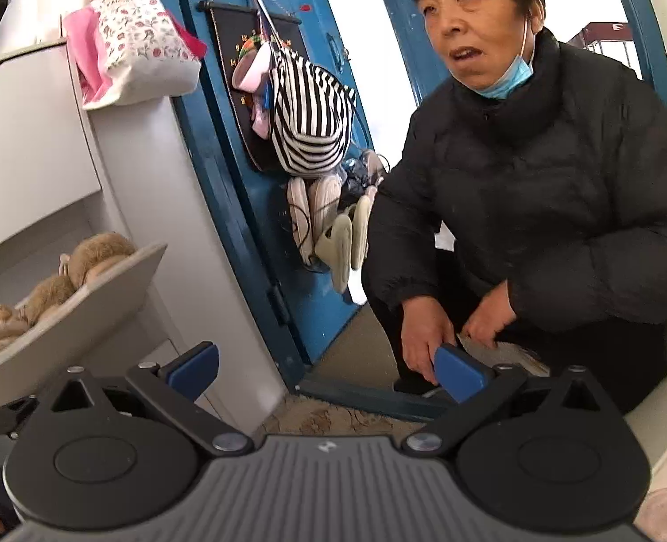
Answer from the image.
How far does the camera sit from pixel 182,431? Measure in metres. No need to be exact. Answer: 0.06
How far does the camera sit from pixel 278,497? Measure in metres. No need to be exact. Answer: 0.04
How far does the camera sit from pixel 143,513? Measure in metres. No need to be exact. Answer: 0.03
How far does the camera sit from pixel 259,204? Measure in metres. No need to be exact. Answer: 0.85
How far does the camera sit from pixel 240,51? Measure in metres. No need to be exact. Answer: 0.73
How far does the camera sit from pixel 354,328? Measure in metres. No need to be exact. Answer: 1.19
